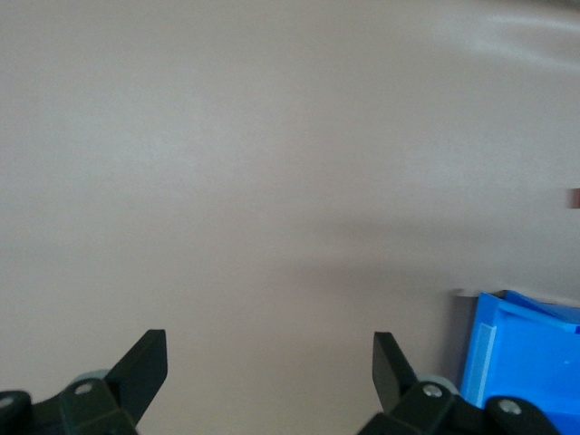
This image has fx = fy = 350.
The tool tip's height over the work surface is 44.3 cm.
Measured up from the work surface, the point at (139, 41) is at 0.0 cm.
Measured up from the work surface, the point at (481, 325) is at 4.2 cm.
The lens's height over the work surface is 60.0 cm.
